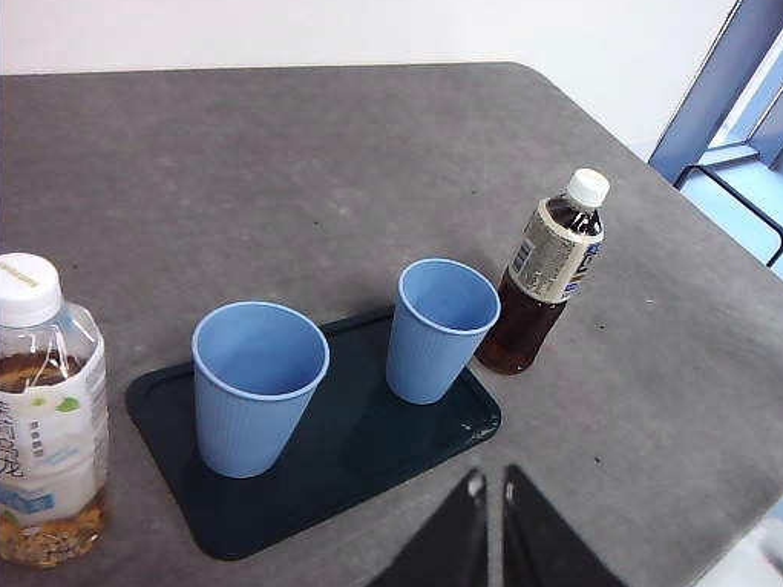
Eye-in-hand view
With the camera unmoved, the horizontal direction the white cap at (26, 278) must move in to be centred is right.
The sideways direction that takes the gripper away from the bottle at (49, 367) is right.
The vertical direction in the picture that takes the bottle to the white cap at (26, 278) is up.
